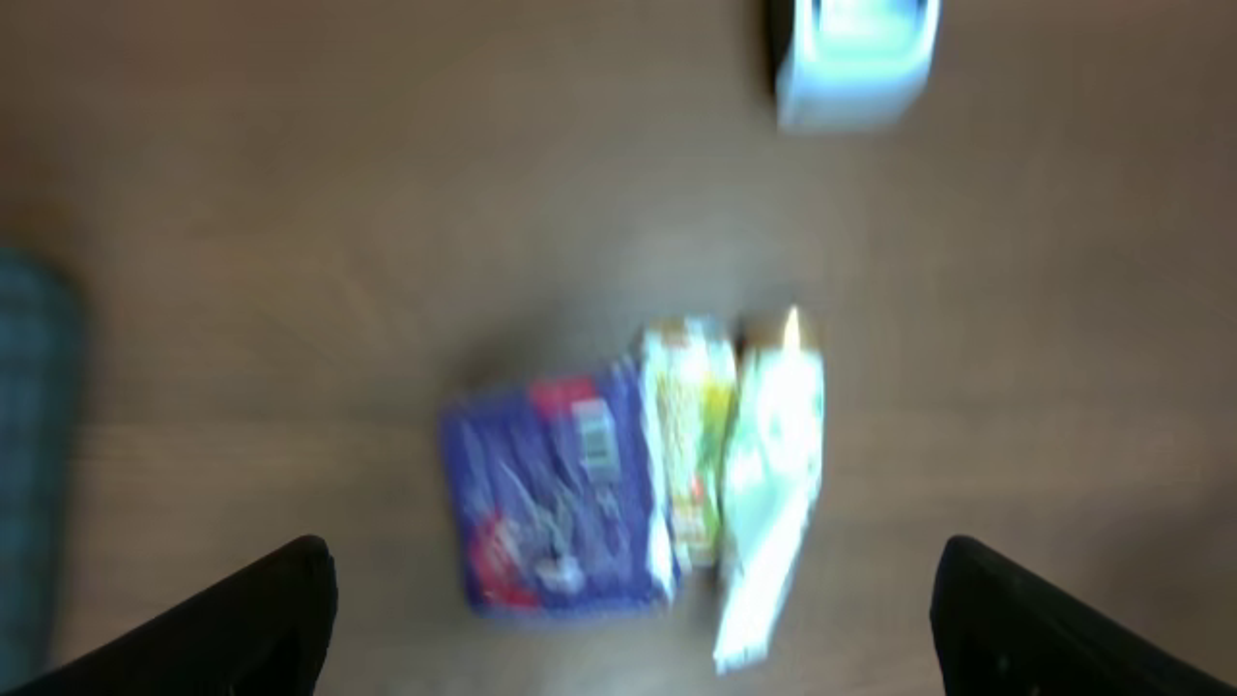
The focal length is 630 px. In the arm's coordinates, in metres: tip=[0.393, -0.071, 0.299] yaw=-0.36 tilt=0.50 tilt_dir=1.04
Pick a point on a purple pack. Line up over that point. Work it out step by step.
Purple pack: pixel (555, 484)
Going straight down, the gripper lands at: (578, 431)
Gap right in the image ≈ -0.011 m
Gap up in the image ≈ -0.027 m
Image right, in the arm's axes = (cos(yaw), sin(yaw)) = (cos(-0.36), sin(-0.36)) = (0.936, -0.352)
Image up, in the arm's axes = (-sin(yaw), cos(yaw)) = (0.352, 0.936)
Move = gap right × image right + gap up × image up = -0.011 × (0.936, -0.352) + (-0.027) × (0.352, 0.936) = (-0.020, -0.021) m
Goal = tip + move = (0.393, -0.071) + (-0.020, -0.021) = (0.373, -0.092) m
Distance to move = √((-0.020)² + (-0.021)²) = 0.029 m
Lined up before moving (within 0.02 m)? 0.029 ≥ 0.02, so no
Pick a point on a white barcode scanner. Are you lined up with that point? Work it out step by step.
White barcode scanner: pixel (853, 45)
Going straight down, the gripper lands at: (578, 431)
Gap right in the image ≈ 0.160 m
Gap up in the image ≈ 0.224 m
Image right, in the arm's axes = (cos(yaw), sin(yaw)) = (cos(-0.36), sin(-0.36)) = (0.936, -0.352)
Image up, in the arm's axes = (-sin(yaw), cos(yaw)) = (0.352, 0.936)
Move = gap right × image right + gap up × image up = 0.160 × (0.936, -0.352) + 0.224 × (0.352, 0.936) = (0.229, 0.153) m
Goal = tip + move = (0.393, -0.071) + (0.229, 0.153) = (0.622, 0.082) m
Distance to move = √(0.229² + 0.153²) = 0.275 m
Lined up (within 0.02 m)? 0.275 ≥ 0.02, so no
